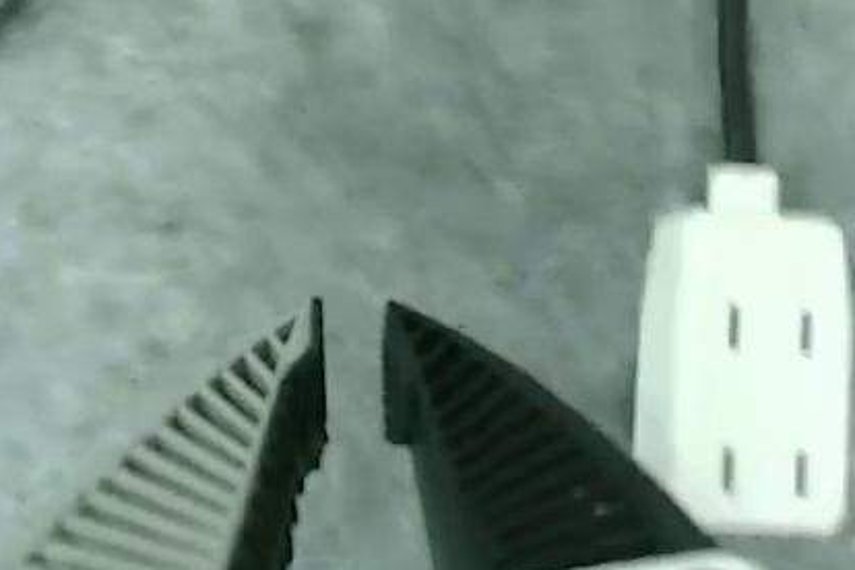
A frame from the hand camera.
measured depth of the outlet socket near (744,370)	14.8 centimetres
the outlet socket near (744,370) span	6.1 centimetres
